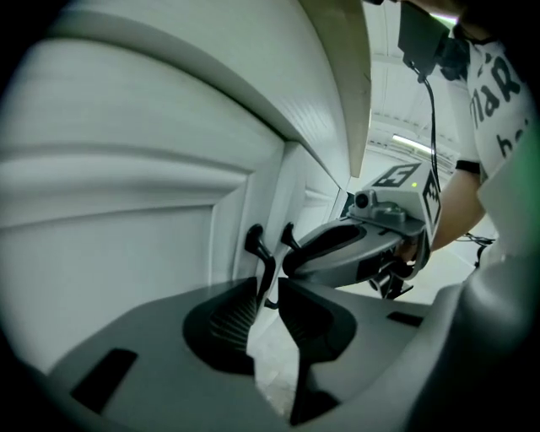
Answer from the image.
[INFO] the spot at pixel (301, 268) camera depth: 10.0 cm
[INFO] the spot at pixel (342, 246) camera distance: 10.5 cm
[INFO] viewer distance to the spot at pixel (369, 142): 296.8 cm
[INFO] the spot at pixel (361, 287) camera distance: 86.3 cm
[INFO] the spot at pixel (256, 233) camera distance: 10.7 cm
[INFO] sensor-to-spot at pixel (244, 245) distance: 10.3 cm
[INFO] the spot at pixel (380, 247) camera range: 8.5 cm
